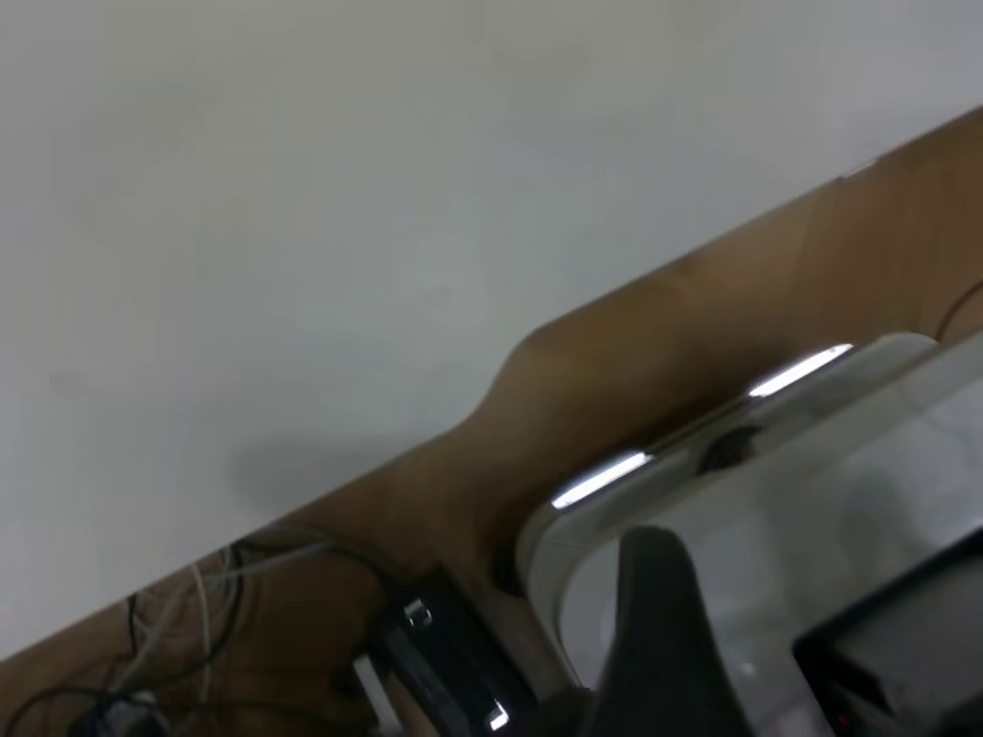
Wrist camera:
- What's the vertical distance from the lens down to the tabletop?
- 47.8 cm
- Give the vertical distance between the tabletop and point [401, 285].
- 0.0 cm
